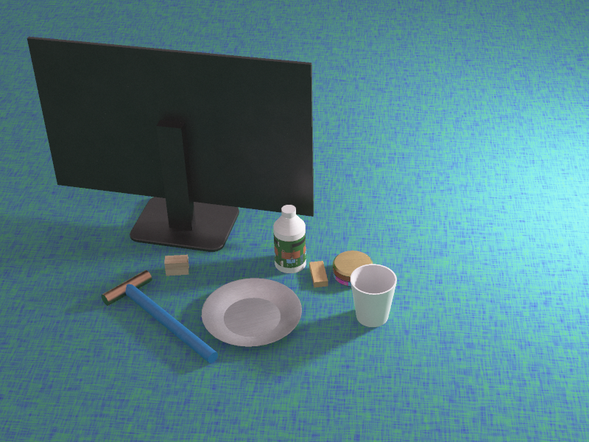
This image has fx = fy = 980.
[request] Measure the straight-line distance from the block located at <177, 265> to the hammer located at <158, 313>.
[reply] 15 cm
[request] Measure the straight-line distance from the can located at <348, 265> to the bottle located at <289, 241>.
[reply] 13 cm
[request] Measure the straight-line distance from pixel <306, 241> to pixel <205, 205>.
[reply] 27 cm
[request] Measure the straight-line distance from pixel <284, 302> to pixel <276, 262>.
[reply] 12 cm
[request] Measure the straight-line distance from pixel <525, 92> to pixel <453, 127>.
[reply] 28 cm
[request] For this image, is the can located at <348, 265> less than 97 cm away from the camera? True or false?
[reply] false
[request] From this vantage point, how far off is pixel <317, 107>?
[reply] 264 cm
